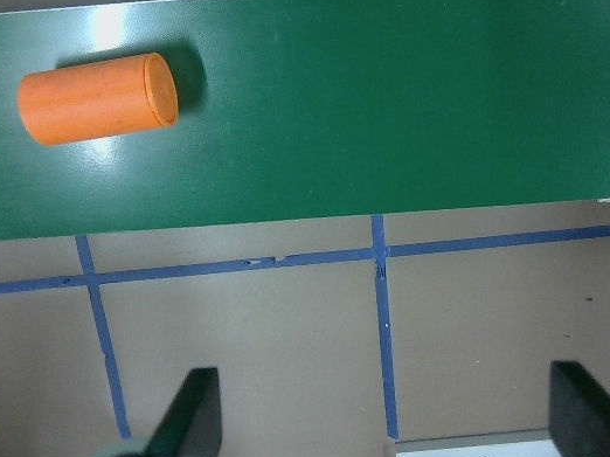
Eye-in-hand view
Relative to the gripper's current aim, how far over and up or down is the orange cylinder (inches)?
Left by 5.7 in; up by 3.5 in.
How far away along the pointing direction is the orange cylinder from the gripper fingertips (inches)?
6.8 in.
